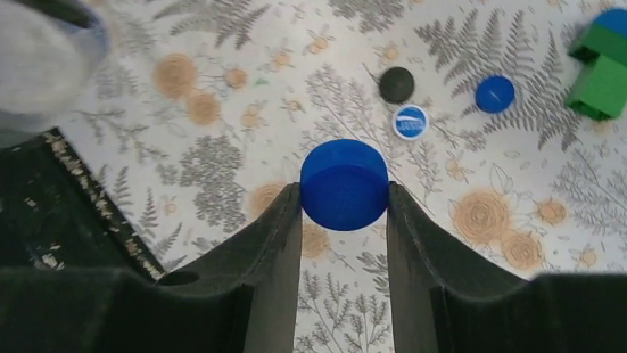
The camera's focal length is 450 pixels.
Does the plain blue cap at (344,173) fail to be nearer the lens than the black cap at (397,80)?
No

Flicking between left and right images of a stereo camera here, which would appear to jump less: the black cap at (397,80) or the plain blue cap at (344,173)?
The black cap

